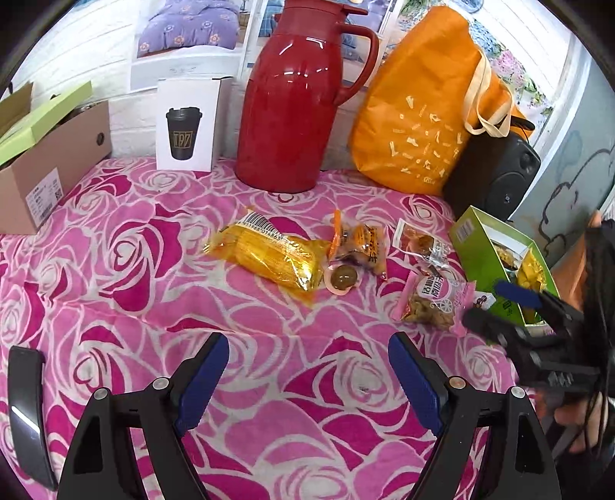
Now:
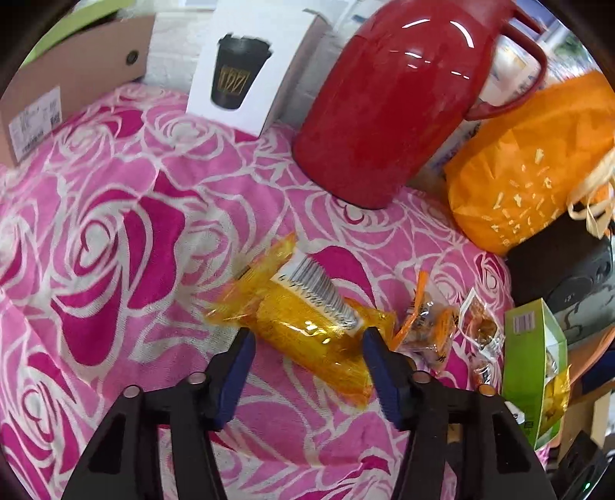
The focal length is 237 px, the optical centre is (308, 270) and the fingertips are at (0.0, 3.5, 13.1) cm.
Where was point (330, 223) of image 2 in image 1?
[269, 206]
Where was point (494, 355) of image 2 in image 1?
[444, 261]
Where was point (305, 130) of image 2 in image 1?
[239, 156]
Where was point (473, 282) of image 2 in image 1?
[402, 216]
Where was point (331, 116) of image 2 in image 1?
[252, 139]
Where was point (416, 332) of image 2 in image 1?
[344, 246]
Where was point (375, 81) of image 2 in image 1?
[271, 102]
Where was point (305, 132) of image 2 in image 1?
[239, 157]
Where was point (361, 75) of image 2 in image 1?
[261, 102]
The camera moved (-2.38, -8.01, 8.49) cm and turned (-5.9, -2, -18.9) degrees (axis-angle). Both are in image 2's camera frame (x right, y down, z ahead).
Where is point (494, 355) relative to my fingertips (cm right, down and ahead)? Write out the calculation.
In image 1: (444, 261)
Lens distortion: too large to triangulate
Depth by eye ≈ 20.5 cm
Right of the camera ≈ 22.2 cm
Down from the camera ≈ 10.1 cm
From the fingertips = (right, down, depth) − fingertips = (22.2, 10.1, 20.5) − (0.0, 3.5, 13.1) = (22.2, 6.6, 7.4) cm
Between the fingers? no
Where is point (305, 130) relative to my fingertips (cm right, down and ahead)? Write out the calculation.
In image 1: (239, 156)
Lens distortion: too large to triangulate
Depth by eye ≈ 20.7 cm
Right of the camera ≈ -0.4 cm
Down from the camera ≈ -14.0 cm
From the fingertips = (right, down, depth) − fingertips = (-0.4, -14.0, 20.7) − (0.0, 3.5, 13.1) = (-0.4, -17.5, 7.6) cm
Between the fingers? no
